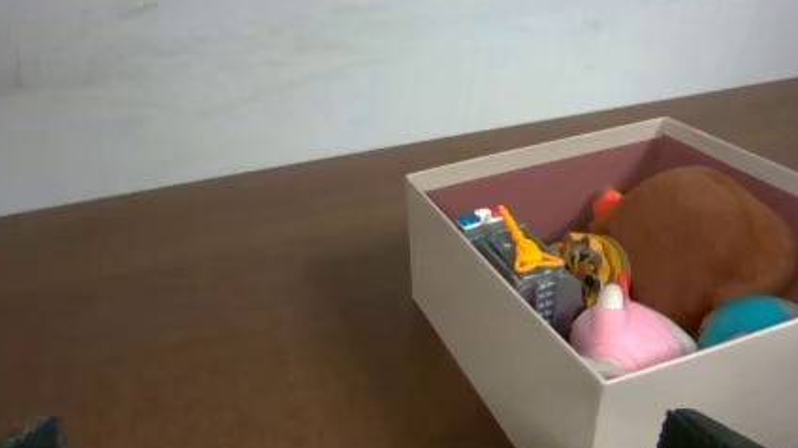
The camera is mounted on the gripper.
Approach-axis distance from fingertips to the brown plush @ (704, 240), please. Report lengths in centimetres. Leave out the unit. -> 21.4
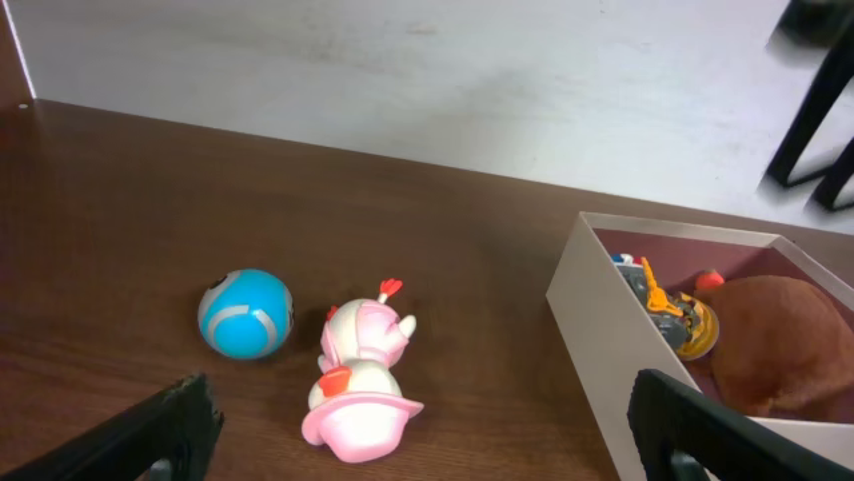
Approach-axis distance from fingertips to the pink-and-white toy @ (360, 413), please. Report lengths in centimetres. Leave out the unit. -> 9.3
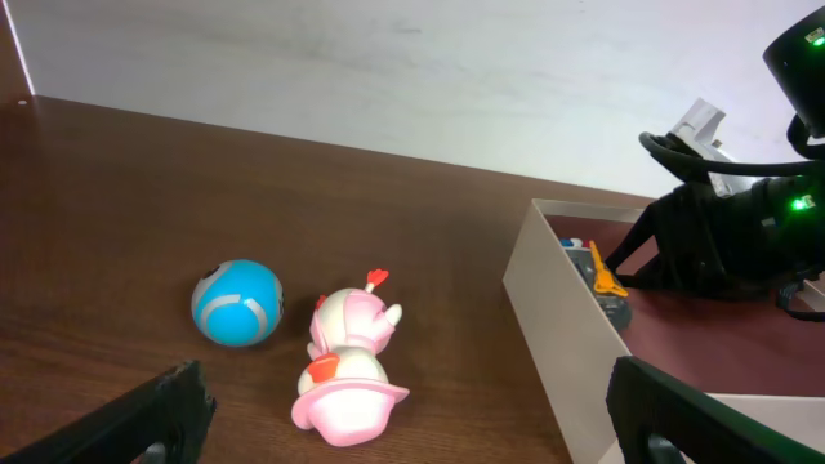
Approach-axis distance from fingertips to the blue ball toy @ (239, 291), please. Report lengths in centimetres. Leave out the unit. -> 15.1
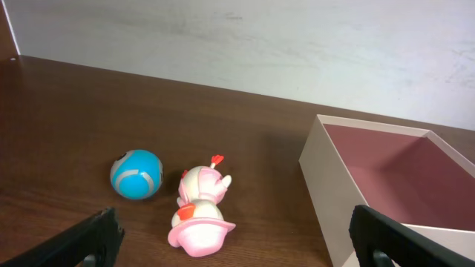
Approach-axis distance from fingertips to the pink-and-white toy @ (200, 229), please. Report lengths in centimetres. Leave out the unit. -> 9.4
